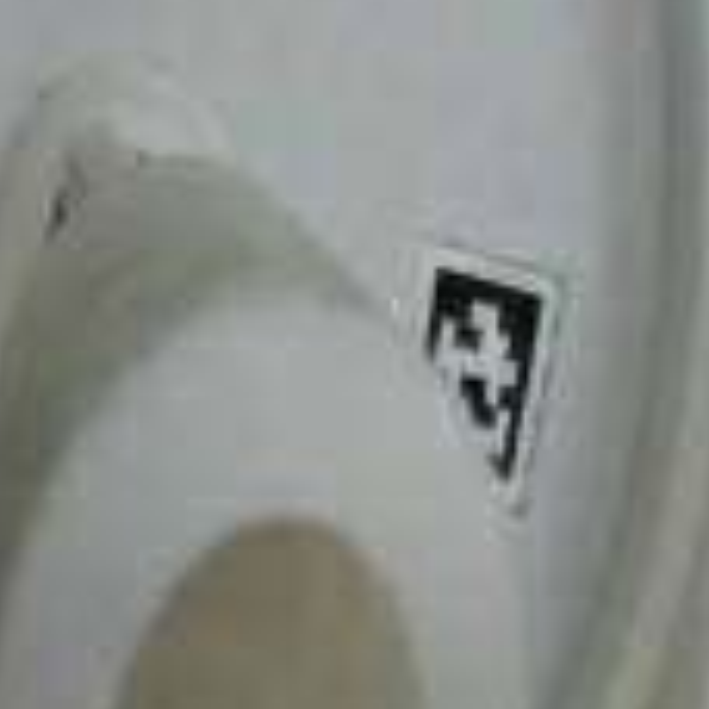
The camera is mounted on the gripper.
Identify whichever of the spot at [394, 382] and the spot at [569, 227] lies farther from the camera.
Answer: the spot at [569, 227]
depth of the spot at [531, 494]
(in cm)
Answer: 18.8 cm
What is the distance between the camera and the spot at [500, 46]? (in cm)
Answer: 17.1 cm
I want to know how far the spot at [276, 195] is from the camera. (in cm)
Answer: 16.6 cm
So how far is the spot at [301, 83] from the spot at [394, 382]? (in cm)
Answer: 8.5 cm
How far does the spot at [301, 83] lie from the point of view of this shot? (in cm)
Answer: 16.4 cm
